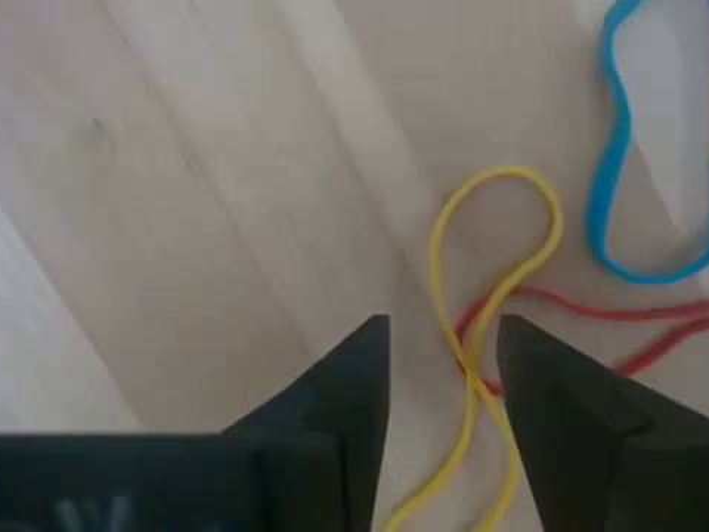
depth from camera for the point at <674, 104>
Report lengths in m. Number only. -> 0.104
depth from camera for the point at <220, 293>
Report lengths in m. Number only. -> 0.119
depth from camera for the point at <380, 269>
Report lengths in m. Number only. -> 0.115
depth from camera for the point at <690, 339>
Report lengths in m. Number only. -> 0.111
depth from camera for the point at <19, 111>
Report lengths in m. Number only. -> 0.117
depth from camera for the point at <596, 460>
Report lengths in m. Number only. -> 0.063
